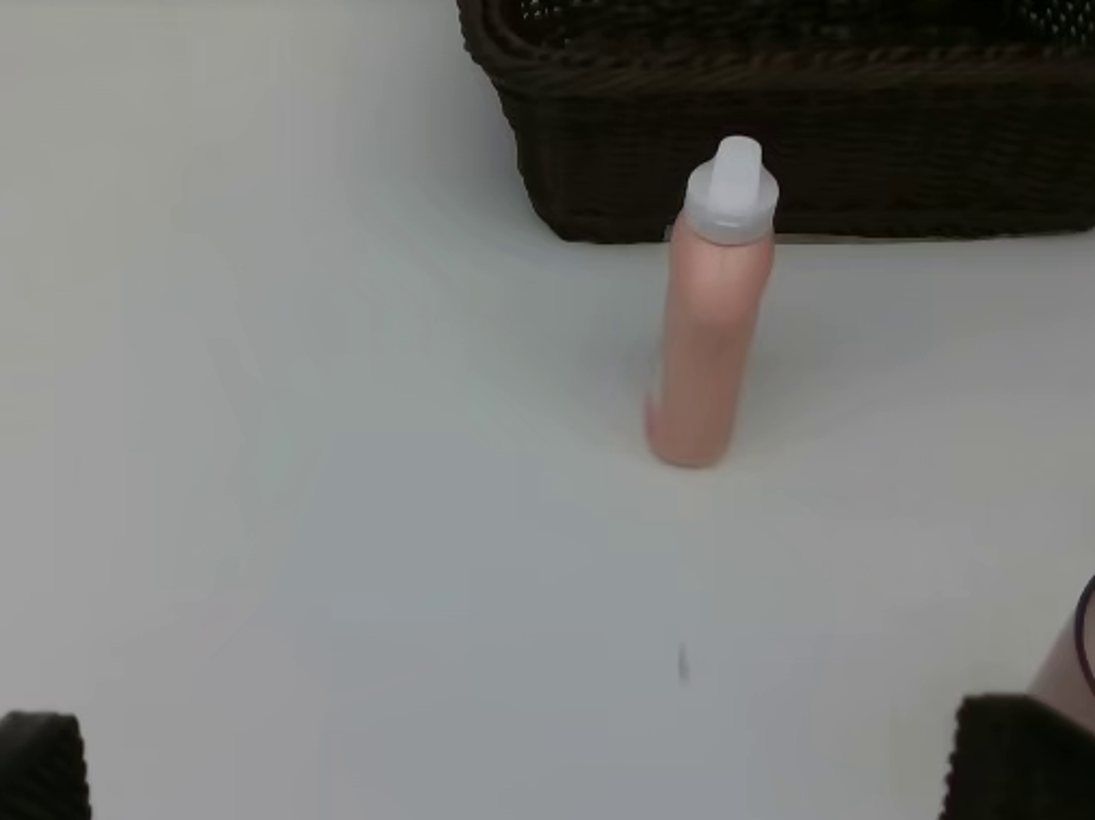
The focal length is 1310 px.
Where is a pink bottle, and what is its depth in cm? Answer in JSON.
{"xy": [721, 234], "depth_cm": 39.2}
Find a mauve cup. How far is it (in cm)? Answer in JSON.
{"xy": [1091, 697], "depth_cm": 29.1}
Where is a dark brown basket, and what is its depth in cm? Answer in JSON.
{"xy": [639, 29], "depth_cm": 62.2}
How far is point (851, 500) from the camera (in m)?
0.457
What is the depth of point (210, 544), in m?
0.444
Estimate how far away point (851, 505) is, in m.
0.455
